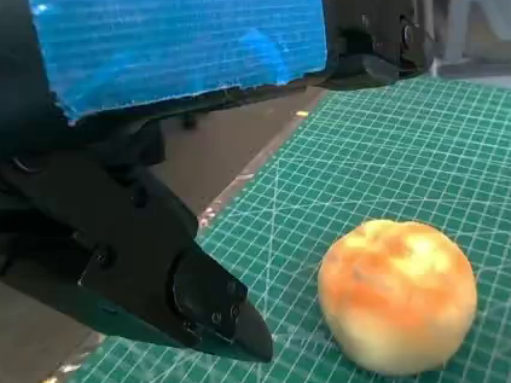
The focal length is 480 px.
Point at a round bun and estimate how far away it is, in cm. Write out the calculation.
Pixel: (395, 282)
Endpoints: (319, 297), (476, 297)
Apparent span = 476 - 319 = 157 px
Actual span: about 7.3 cm
Depth = focal length * actual span / apparent span = 480 * 7.3 / 157 = 22.3 cm
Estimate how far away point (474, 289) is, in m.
0.22
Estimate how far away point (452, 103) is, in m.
0.38
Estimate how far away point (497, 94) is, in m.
0.38
